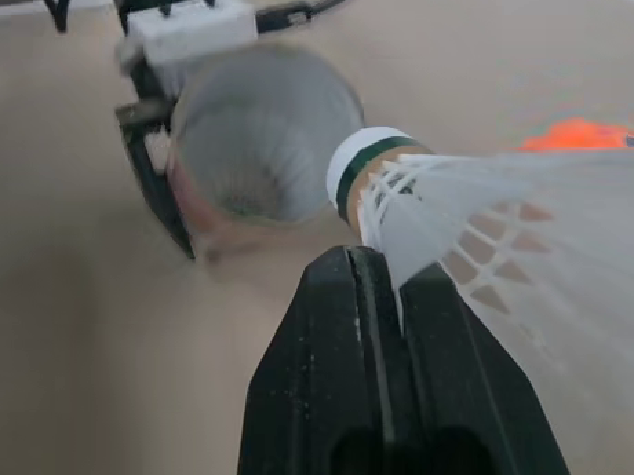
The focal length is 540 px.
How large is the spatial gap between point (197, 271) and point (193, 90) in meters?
0.121

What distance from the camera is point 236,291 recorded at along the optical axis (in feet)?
0.949

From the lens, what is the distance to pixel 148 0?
26.4 centimetres

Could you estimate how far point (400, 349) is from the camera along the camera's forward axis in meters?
0.065

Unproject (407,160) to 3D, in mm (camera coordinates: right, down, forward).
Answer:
(17, -15, 103)

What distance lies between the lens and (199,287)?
29.0 centimetres

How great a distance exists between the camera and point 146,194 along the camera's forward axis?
268 mm

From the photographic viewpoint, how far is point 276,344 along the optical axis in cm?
6.8

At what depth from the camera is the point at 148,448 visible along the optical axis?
0.225 meters

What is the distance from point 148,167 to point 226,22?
0.082 metres

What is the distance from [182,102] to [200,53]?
0.035m

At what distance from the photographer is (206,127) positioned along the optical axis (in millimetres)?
213

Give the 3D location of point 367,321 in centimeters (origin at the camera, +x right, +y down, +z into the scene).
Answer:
(0.6, 1.0, 6.8)

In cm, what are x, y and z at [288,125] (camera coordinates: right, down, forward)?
(-1.1, -4.5, 21.4)

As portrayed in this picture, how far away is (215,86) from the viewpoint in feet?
0.675
